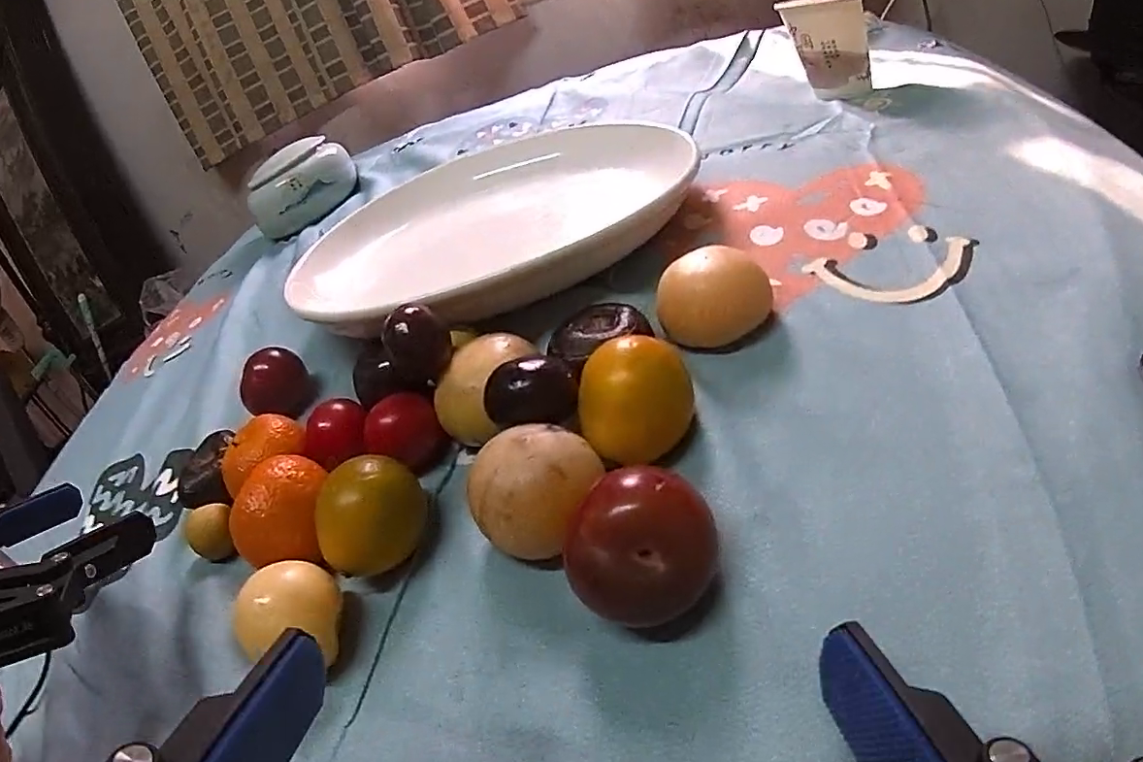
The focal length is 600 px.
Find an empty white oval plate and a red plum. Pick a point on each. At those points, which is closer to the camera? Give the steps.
Empty white oval plate: pixel (484, 224), depth ≈ 37.2 cm
Red plum: pixel (639, 545), depth ≈ 13.7 cm
Compare the depths: 13.7 < 37.2
Answer: red plum
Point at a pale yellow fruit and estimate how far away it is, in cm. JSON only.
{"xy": [287, 608], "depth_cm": 16.4}
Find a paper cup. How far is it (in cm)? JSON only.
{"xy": [826, 46], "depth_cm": 33.7}
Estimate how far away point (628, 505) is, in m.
0.141
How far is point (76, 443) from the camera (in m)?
0.439
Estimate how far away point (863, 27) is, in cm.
32.3
